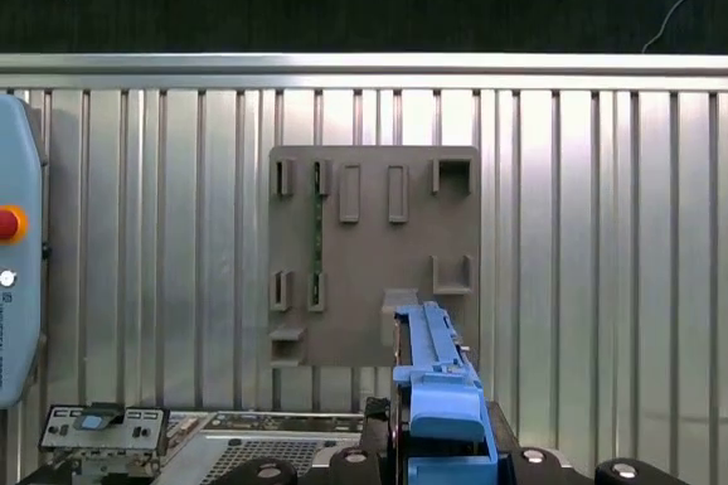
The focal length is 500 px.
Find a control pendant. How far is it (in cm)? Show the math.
Pixel: (14, 270)
Edges: (22, 101), (22, 393)
Size in pixels = 393 − 101 = 292 px
Real size ≈ 27.4 cm
Depth = focal length × real size ÷ size in pixels = 500 × 27.4 ÷ 292 = 46.9 cm
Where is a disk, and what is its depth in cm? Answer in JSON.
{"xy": [435, 388], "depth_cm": 12.6}
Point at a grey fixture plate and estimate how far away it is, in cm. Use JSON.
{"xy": [370, 251], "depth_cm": 48.6}
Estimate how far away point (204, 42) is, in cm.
132.1
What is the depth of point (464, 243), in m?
0.490
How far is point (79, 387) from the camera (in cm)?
50.1
